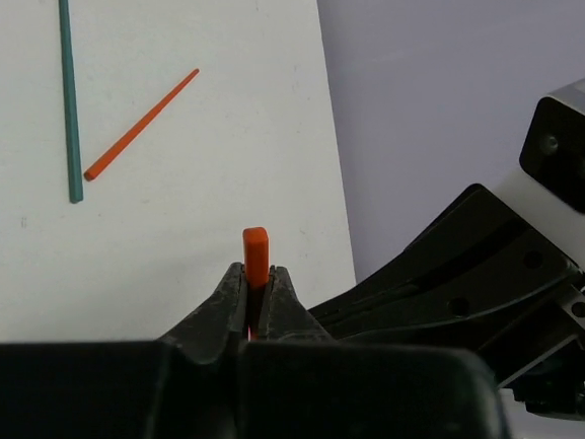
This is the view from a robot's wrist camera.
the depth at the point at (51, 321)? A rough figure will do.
around 243mm
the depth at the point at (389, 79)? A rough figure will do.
around 823mm
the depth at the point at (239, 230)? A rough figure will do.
around 454mm
